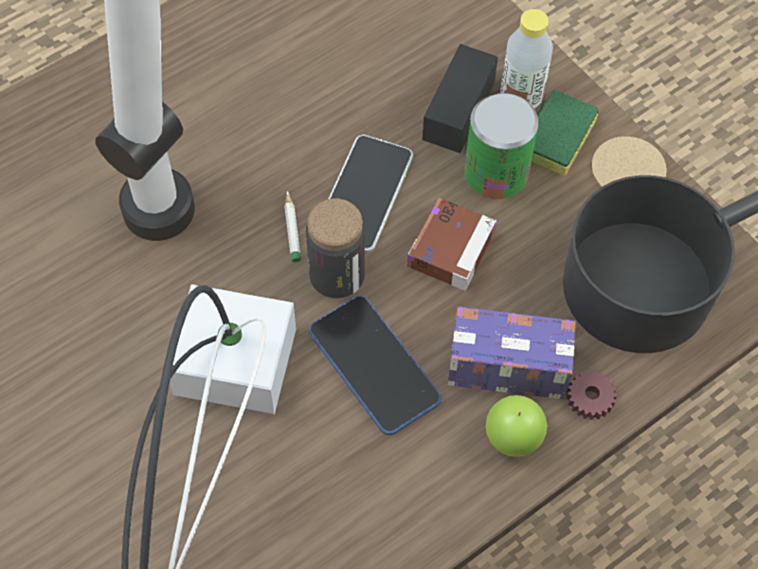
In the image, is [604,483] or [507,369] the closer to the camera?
[507,369]

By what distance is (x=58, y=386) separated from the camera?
1409 millimetres

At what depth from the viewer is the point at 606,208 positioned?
1.47m

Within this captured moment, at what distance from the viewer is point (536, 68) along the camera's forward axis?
1499 mm

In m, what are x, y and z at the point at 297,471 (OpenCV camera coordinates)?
(-0.084, 0.193, 1.366)

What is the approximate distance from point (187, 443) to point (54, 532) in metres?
0.16

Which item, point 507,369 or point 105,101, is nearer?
point 507,369

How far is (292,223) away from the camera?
4.910ft

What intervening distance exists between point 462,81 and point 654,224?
0.28 meters

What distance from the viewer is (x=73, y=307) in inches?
57.26

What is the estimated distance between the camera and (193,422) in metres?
1.39

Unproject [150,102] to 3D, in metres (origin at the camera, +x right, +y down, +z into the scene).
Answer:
(-0.222, -0.176, 1.286)

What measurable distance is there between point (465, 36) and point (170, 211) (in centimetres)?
44.0

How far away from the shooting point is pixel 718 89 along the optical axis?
2445 mm

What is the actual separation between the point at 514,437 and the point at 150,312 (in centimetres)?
42.3

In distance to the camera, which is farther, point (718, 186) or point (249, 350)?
point (718, 186)

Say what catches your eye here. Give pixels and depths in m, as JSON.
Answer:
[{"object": "pot", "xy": [649, 261], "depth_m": 1.484}, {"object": "pencil", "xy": [292, 229], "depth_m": 1.492}]

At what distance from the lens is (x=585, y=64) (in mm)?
2470
